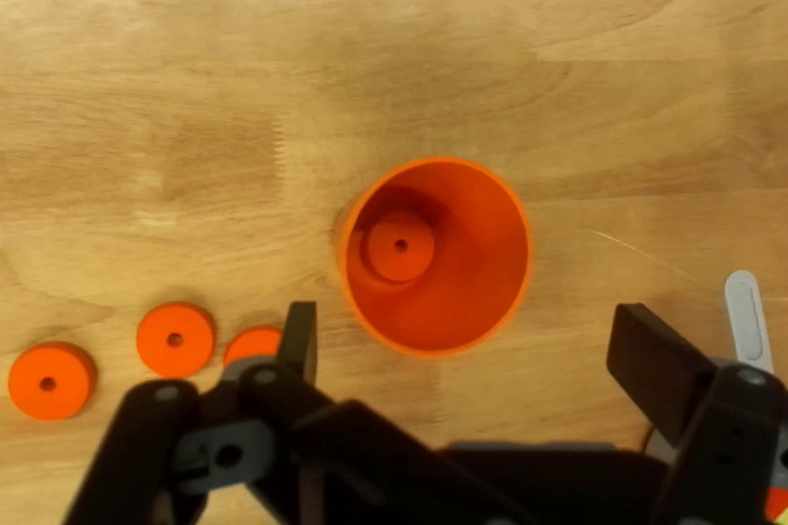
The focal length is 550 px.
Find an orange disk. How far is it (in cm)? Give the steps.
Pixel: (51, 383)
Endpoints: (51, 342), (51, 420)
Span in pixels = 420 − 342 = 78 px
Real span ≈ 3.7 cm
Distance from the camera = focal length × real span / span in pixels = 550 × 3.7 / 78 = 26.1 cm
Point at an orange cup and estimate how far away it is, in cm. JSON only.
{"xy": [432, 230], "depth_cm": 28.6}
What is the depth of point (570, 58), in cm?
30.2
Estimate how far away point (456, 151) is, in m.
0.295
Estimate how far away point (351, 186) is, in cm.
28.5
